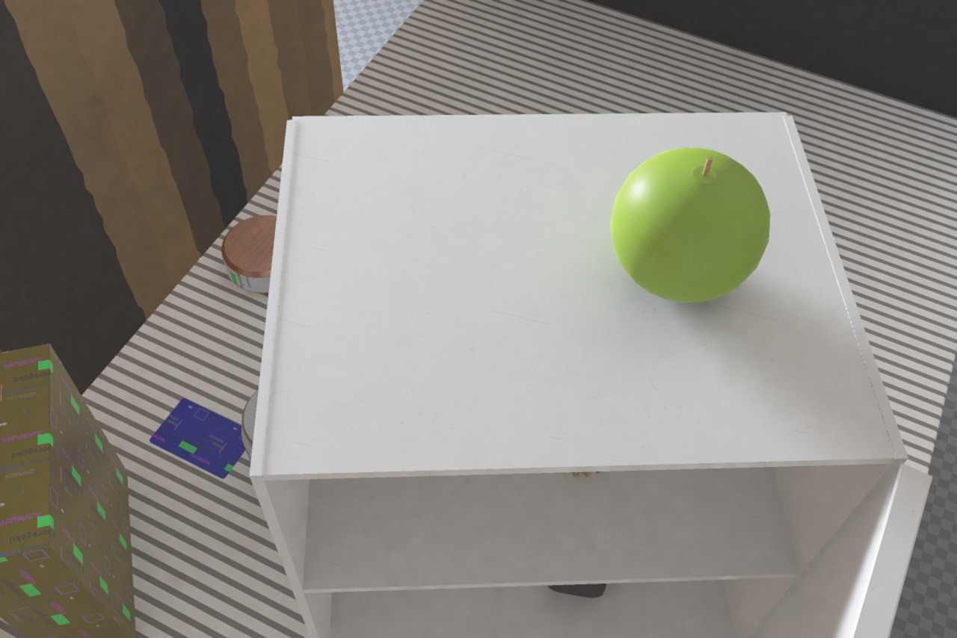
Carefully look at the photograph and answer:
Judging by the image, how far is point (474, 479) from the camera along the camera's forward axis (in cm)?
56.7

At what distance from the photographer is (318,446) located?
1.373 ft

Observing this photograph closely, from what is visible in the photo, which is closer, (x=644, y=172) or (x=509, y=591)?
(x=644, y=172)

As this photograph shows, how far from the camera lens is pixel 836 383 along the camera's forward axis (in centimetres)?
44.5

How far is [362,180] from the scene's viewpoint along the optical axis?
51.2 centimetres

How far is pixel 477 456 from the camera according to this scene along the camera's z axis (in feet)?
1.37

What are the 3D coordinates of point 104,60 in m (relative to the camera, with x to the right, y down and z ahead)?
(-0.440, -0.303, 1.119)

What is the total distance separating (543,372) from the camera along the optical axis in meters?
0.44

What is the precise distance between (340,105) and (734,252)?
2.732ft

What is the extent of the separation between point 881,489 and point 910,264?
689mm

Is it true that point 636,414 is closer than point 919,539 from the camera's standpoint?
Yes

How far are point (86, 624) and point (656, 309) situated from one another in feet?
1.71

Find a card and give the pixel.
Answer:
[201, 438]

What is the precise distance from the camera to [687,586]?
26.68 inches

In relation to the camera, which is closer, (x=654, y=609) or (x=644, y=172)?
(x=644, y=172)

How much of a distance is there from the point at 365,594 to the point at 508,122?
0.34 metres

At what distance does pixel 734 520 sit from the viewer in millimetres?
556

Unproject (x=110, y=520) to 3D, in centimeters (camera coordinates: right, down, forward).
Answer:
(-30.2, 16.5, 78.0)
